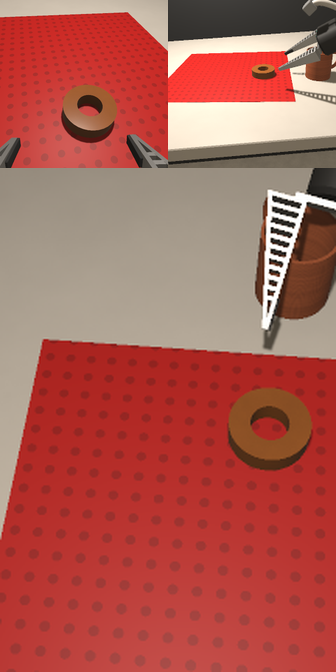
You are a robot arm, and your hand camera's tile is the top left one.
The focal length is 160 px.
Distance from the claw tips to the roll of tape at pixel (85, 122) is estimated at 5.4 cm.
